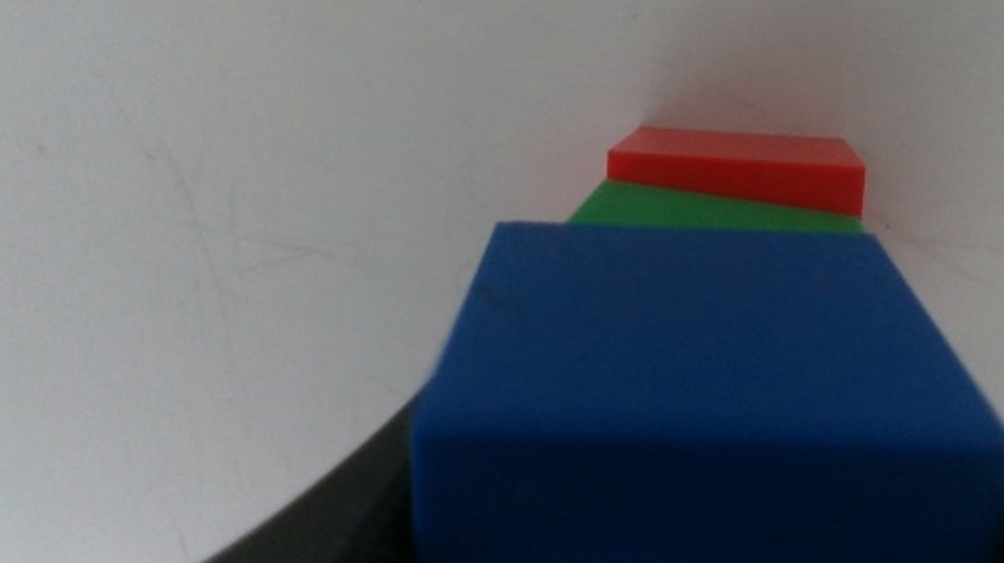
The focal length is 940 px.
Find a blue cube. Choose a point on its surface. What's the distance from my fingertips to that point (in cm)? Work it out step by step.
Where the fingertips would meet: pixel (683, 447), depth ≈ 11.9 cm
Blue cube: pixel (705, 410), depth ≈ 10.0 cm
Forward = object depth - fingertip depth = 10.0 - 11.9 = -1.9 cm
Right of the fingertips ≈ 0.1 cm
Down from the fingertips ≈ -0.9 cm
Distance = √(forward² + right² + down²) = √((-1.9)² + 0.1² + (-0.9)²) = 2.1 cm
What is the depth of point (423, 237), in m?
0.254
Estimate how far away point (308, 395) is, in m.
0.268
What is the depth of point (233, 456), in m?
0.275
